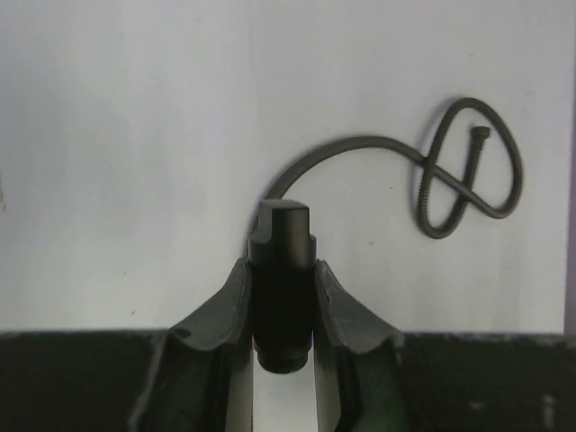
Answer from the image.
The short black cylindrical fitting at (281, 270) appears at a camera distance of 0.120 m.
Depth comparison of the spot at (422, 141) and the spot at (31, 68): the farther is the spot at (422, 141).
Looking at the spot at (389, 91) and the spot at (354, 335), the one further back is the spot at (389, 91).
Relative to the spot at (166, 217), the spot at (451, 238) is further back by 0.200 m.
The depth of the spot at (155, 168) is 0.274 m.
